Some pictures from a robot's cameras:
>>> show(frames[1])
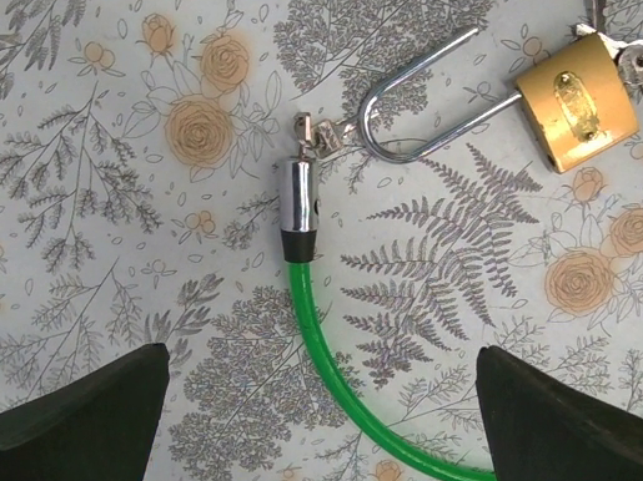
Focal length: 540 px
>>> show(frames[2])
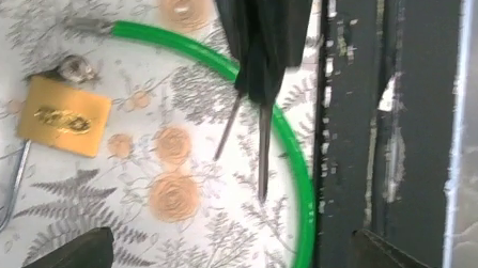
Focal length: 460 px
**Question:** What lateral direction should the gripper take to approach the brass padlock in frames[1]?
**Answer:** Right

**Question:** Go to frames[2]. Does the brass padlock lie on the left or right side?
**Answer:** Left

